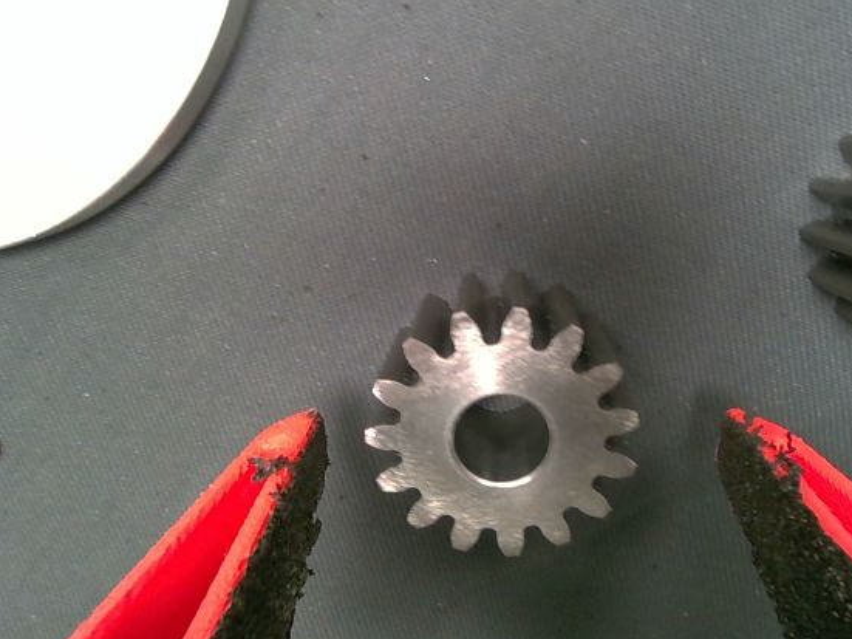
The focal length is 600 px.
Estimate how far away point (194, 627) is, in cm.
6.1
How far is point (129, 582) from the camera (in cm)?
6.3
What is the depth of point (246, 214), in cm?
10.9
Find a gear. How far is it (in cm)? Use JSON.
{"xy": [520, 345], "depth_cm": 8.8}
